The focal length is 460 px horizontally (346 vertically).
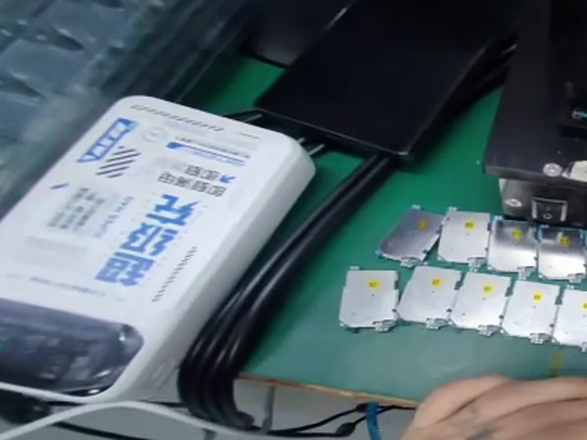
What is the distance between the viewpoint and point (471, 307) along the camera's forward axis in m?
0.196

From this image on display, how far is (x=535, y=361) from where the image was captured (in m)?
0.172

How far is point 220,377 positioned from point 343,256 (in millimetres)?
79

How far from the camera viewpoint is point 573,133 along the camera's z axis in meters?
0.170

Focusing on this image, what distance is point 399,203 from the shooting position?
0.240m

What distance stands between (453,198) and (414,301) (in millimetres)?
68

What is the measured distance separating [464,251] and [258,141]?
9.5cm

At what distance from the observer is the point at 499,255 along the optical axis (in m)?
0.205

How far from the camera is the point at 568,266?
0.620 ft

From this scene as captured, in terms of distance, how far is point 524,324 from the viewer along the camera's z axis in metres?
0.182

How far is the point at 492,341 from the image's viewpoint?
7.27 inches

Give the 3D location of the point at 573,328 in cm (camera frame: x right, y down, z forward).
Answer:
(9.9, 5.6, 17.2)

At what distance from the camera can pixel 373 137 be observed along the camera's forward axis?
0.800 feet

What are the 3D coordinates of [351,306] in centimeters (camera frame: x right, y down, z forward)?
(1.7, 4.5, 21.6)

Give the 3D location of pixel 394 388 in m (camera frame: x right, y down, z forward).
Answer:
(0.028, 0.086, 0.190)
